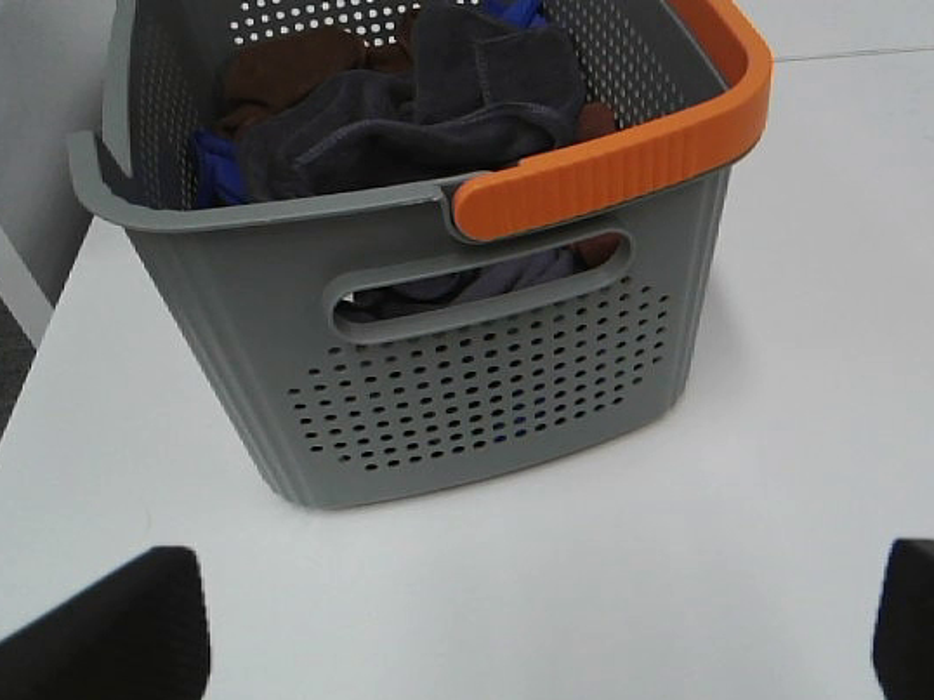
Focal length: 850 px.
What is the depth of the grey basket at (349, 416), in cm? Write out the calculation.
True size ~ 25.7 cm
Opposite edges: (81, 198), (694, 326)
Apparent size = sqrt((694 - 81)**2 + (326 - 198)**2) = 626 px
Depth = focal length * true size / apparent size = 850 * 25.7 / 626 = 34.9 cm
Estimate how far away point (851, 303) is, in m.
0.516
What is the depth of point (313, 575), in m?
0.406
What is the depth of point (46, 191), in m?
0.588
